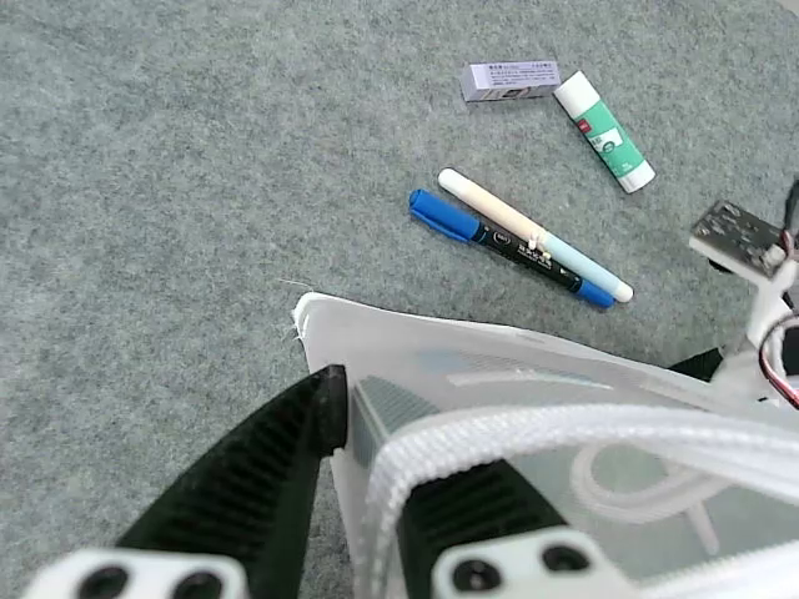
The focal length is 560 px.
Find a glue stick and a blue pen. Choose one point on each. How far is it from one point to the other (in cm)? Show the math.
Glue stick: at (578, 96), depth: about 32.2 cm
Blue pen: at (458, 225), depth: about 29.4 cm
Offset across the image: about 10.4 cm
Depth offset = 32.2 - 29.4 = 2.8 cm
Distance = sqrt(offset across the image^2 + depth offset^2) = sqrt(10.4^2 + 2.8^2) = 10.8 cm
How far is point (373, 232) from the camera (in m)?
0.284
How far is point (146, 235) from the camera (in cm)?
25.0
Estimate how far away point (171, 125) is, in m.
0.256
